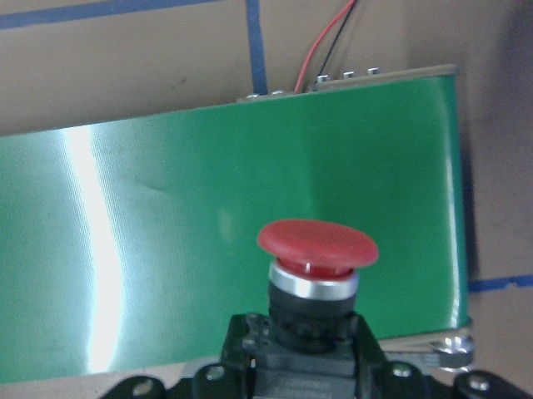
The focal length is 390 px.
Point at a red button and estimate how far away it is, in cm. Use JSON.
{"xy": [315, 249], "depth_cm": 13.2}
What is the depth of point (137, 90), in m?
0.286
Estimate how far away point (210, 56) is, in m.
0.282
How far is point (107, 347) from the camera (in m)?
0.236
